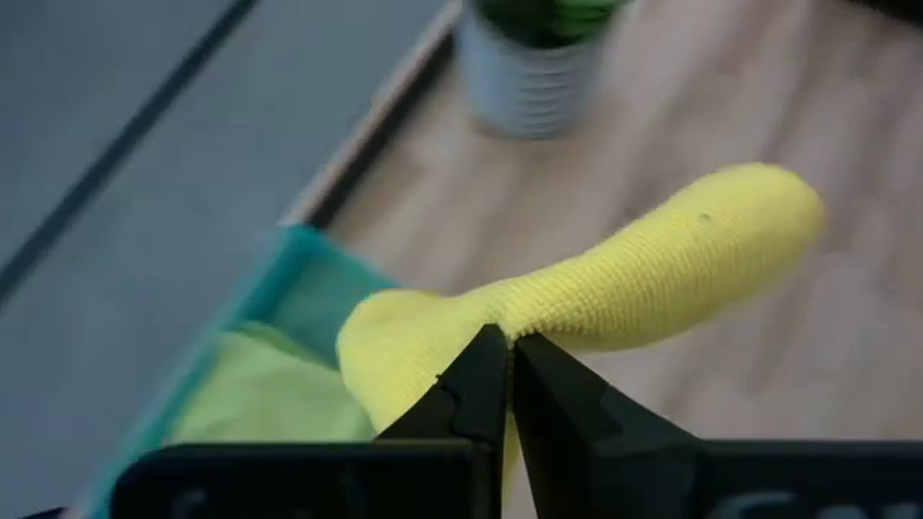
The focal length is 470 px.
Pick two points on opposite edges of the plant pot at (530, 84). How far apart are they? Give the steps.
Physical size: about 11.7 cm
Opposite edges: (461, 66), (591, 92)
Apparent size = sqrt((591 - 461)^2 + (92 - 66)^2) = 133 px
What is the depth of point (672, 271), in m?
0.116
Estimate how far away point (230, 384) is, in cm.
35.6
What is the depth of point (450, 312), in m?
0.126
